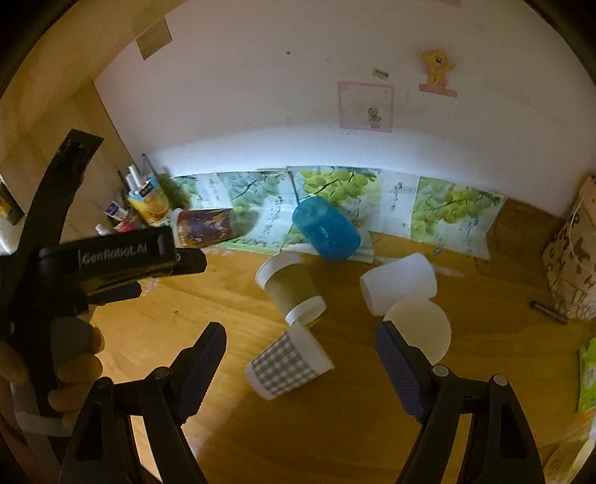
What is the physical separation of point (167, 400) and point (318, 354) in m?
0.176

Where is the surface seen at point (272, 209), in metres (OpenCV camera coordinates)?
(-0.060, -0.109, 0.454)

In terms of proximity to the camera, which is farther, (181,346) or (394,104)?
(181,346)

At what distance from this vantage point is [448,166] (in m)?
0.262

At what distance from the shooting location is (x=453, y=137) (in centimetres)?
22.3

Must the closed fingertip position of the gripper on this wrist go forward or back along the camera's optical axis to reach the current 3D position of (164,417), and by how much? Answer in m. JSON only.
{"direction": "back", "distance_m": 0.079}

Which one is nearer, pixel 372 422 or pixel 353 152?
pixel 372 422

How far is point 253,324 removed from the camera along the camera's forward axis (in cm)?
32.1

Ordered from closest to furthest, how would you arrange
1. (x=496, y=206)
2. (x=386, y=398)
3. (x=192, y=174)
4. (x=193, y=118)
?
(x=386, y=398) → (x=496, y=206) → (x=193, y=118) → (x=192, y=174)

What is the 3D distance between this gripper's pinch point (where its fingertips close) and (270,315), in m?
0.206

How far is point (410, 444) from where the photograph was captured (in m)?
0.188

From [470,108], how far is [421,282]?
240 mm

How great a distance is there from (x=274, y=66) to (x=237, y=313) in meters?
0.361

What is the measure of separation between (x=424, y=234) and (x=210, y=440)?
465 millimetres

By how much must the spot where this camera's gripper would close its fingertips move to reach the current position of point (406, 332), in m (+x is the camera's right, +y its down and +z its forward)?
(0.100, 0.031, 0.071)

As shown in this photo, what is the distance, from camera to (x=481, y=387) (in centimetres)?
5.9

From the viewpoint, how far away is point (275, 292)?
0.945 feet

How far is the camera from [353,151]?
30.3cm

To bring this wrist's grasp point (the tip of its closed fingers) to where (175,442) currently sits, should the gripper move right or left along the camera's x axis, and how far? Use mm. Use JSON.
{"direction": "left", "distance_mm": 37}

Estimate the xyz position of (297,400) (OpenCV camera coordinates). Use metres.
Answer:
(-0.005, 0.171, 0.250)

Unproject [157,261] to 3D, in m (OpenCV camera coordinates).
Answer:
(-0.070, -0.001, 0.096)

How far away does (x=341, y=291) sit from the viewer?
328 millimetres

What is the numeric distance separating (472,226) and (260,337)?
40.0 centimetres

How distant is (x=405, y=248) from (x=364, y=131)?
0.194 metres

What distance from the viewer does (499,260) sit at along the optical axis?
0.965 feet

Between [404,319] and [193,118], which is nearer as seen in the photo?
[404,319]

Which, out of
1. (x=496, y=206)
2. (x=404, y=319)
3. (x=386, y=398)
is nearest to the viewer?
(x=404, y=319)
